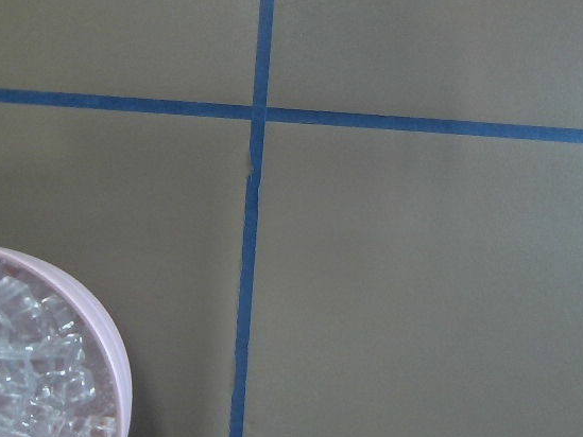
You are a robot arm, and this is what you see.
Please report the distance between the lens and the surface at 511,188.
357 millimetres
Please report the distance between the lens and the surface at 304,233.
360 millimetres
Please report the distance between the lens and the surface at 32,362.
297 millimetres
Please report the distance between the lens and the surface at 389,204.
359 millimetres
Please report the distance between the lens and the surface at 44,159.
360 millimetres
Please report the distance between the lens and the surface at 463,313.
361 millimetres
